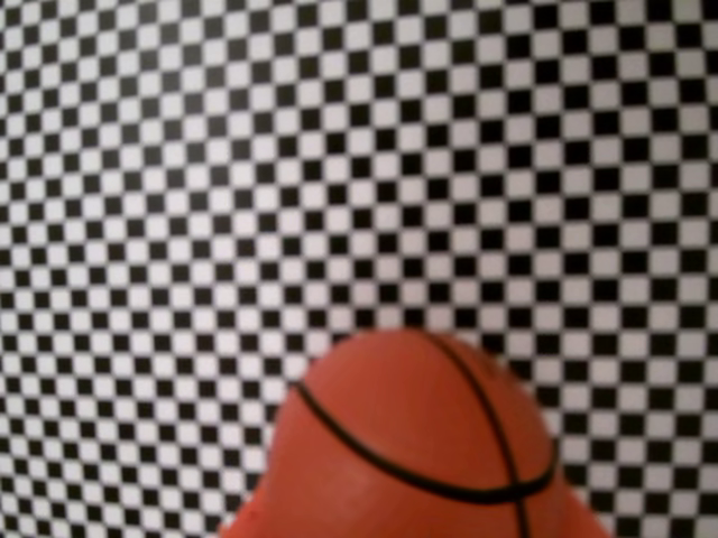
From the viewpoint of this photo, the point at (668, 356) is 9.4 cm away.
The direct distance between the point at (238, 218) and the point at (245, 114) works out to 2.7 cm.
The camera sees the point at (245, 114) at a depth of 10.2 cm.
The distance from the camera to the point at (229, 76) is 10.2 cm.
